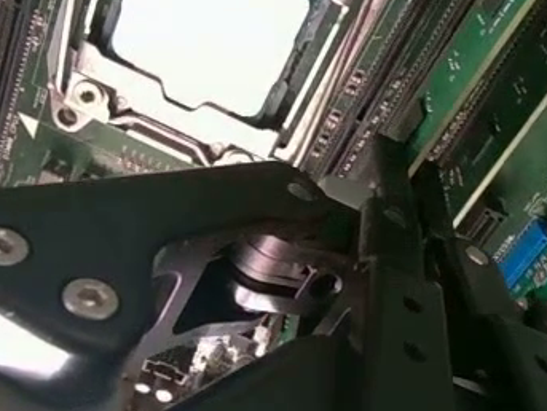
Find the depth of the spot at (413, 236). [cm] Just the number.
11.8
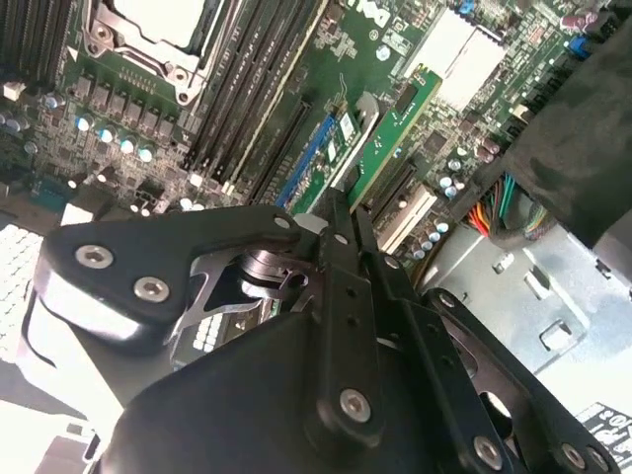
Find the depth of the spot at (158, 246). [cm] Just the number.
8.4
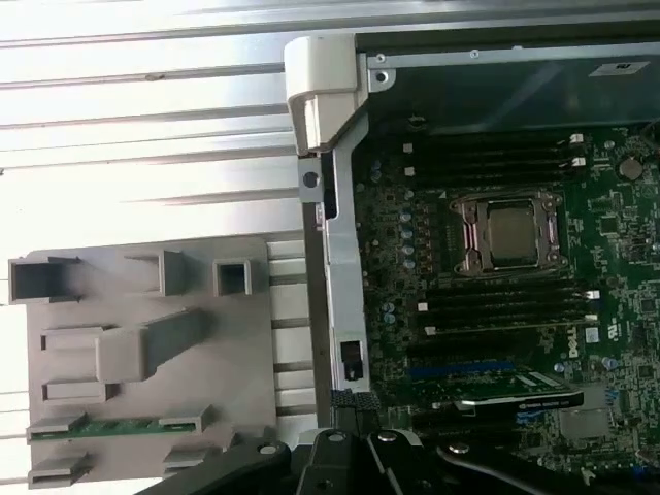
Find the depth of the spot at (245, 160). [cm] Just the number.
37.7
